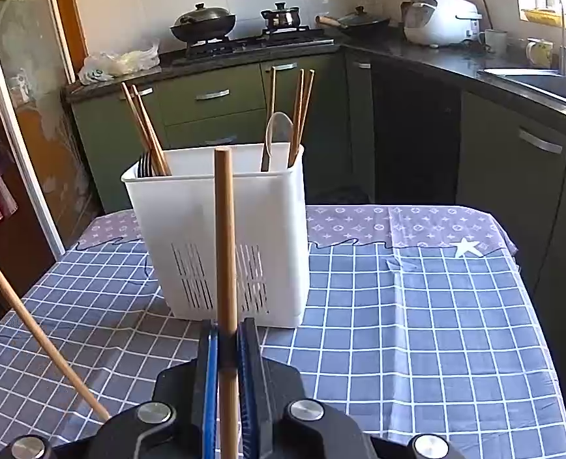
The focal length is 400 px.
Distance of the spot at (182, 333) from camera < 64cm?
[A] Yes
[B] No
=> A
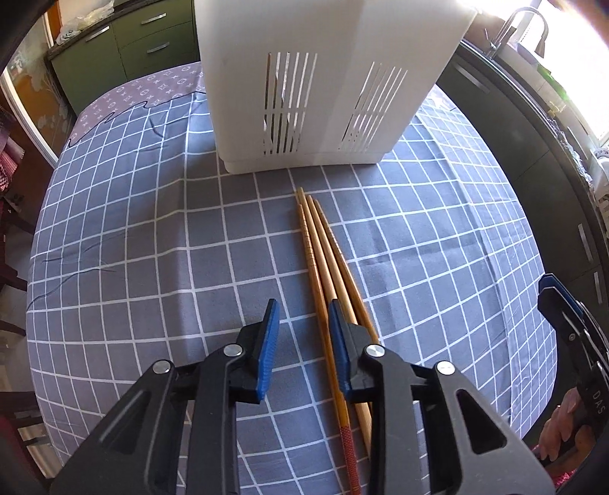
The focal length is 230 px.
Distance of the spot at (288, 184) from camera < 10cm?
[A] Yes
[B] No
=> B
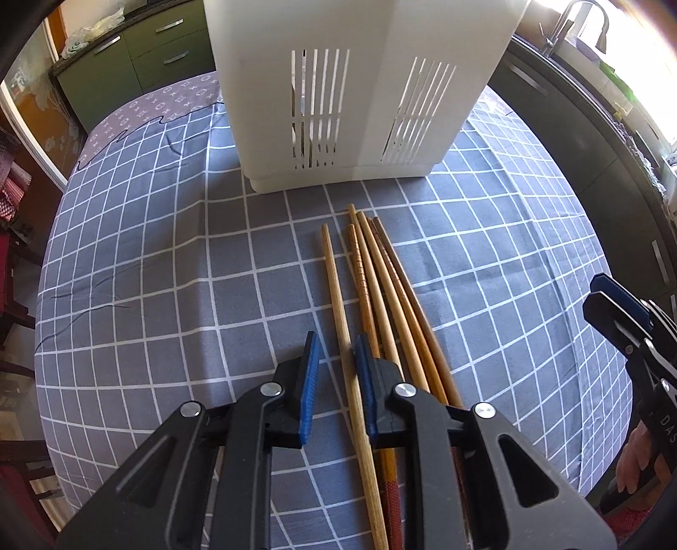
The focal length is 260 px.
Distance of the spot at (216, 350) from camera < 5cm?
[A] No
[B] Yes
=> A
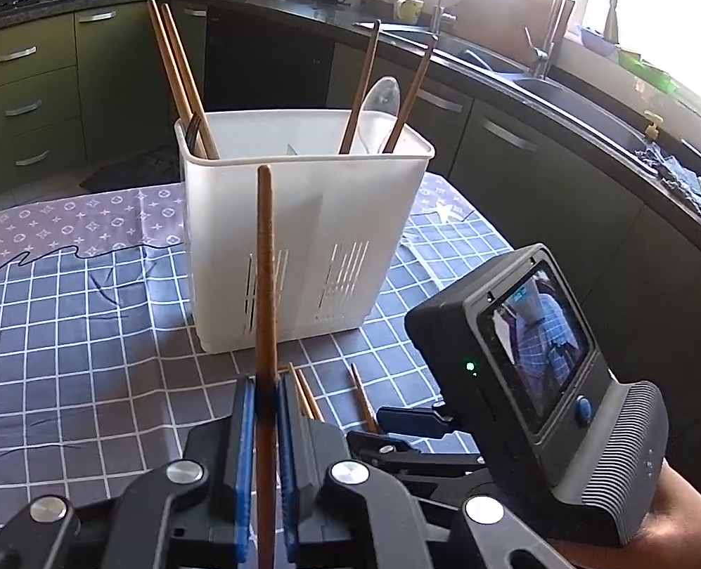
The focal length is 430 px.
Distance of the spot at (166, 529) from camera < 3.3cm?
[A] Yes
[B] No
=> B
